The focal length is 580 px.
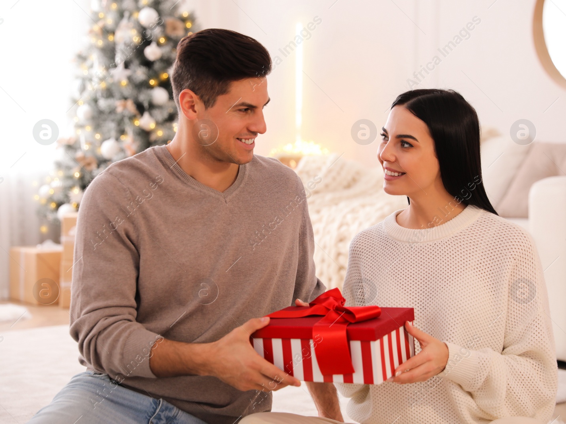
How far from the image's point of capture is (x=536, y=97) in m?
3.42

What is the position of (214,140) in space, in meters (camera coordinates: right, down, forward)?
(-0.16, -0.16, 1.35)

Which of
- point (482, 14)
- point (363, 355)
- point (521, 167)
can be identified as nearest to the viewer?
point (363, 355)

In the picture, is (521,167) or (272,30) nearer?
(521,167)

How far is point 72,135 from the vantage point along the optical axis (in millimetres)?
4501

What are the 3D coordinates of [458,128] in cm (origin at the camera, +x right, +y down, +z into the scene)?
(37, -18, 124)

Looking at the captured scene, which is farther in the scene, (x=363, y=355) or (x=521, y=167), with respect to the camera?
(x=521, y=167)

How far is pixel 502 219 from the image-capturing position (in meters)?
1.23

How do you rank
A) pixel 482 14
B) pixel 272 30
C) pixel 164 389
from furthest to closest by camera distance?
pixel 272 30, pixel 482 14, pixel 164 389

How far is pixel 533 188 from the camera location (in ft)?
7.53

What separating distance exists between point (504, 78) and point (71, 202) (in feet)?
10.2

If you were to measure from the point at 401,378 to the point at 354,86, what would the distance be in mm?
3949

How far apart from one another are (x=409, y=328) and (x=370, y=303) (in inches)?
10.4

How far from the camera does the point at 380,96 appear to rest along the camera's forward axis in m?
4.48

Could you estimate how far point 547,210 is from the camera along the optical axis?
2249 millimetres

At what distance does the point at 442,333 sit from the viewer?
46.4 inches

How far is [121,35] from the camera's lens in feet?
13.8

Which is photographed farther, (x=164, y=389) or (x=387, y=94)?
(x=387, y=94)

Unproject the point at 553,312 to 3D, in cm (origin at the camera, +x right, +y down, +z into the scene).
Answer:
(104, 39, 225)

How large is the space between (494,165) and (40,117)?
3385 millimetres

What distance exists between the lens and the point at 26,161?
4.61 metres

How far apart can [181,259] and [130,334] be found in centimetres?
21

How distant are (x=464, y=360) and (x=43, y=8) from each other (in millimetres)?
4581
